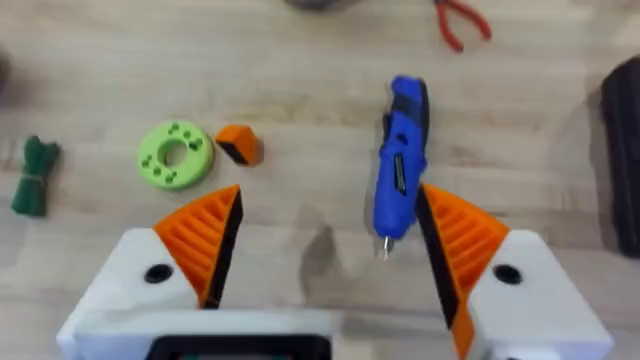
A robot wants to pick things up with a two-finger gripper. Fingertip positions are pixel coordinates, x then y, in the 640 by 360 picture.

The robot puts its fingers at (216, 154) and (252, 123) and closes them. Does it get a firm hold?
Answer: Yes

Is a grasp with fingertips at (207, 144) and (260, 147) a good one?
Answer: Yes

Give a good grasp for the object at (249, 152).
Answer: [[207, 138], [262, 140]]

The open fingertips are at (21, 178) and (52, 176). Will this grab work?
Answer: Yes

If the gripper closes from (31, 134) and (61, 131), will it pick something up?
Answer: No

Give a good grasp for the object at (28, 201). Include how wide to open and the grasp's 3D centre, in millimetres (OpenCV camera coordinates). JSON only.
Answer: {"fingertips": [[18, 176], [56, 173]], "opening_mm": 50, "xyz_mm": [-365, 1, 464]}

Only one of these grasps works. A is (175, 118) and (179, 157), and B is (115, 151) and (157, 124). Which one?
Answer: A

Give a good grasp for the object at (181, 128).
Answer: [[180, 156], [208, 126]]

